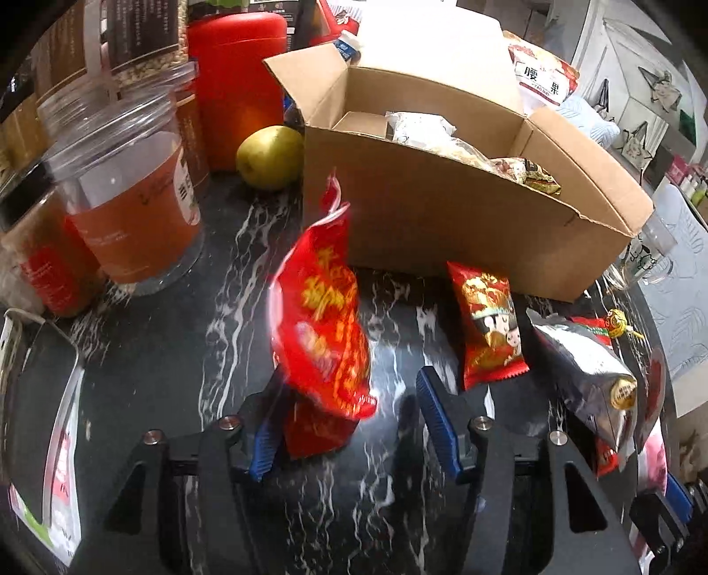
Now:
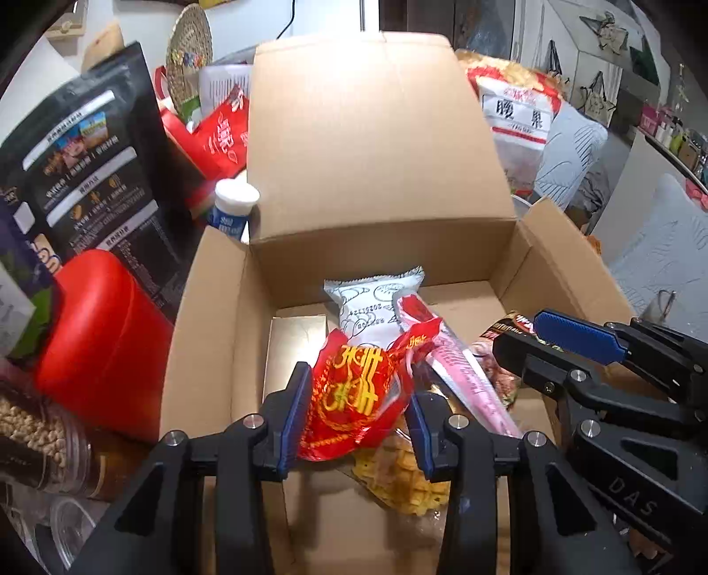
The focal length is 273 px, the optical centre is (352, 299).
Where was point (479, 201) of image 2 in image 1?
[498, 97]
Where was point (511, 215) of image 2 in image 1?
[522, 114]
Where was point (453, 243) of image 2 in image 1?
[478, 116]
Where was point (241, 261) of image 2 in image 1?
[341, 70]
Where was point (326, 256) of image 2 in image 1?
[394, 92]
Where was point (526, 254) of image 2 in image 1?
[529, 136]
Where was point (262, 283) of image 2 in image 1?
[345, 95]
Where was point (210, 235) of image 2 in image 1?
[333, 45]
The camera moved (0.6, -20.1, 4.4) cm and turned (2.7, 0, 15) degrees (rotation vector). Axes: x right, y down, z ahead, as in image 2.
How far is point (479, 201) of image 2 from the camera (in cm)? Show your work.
Same point in image 1: (498, 97)
Lens distortion: too large to triangulate
Estimated depth ≈ 20.4 cm
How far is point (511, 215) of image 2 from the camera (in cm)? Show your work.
Same point in image 1: (522, 114)
Lens distortion: too large to triangulate
Estimated depth ≈ 20.7 cm
